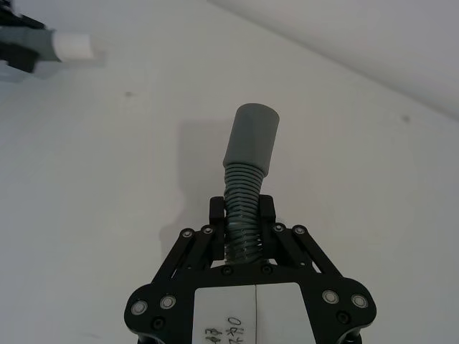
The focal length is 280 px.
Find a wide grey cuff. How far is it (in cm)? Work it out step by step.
Location: (252, 140)
Edge pixels: (231, 133), (273, 143)
Size in pixels = √((273 − 231)² + (143 − 133)²) = 43 px
Real size ≈ 2.7 cm
Depth = focal length × real size / size in pixels = 280 × 2.7 / 43 = 17.6 cm
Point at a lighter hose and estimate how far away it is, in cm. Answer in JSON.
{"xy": [243, 232], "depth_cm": 15.6}
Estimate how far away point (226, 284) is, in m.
0.114
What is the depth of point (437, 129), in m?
0.270
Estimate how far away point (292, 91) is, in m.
0.275
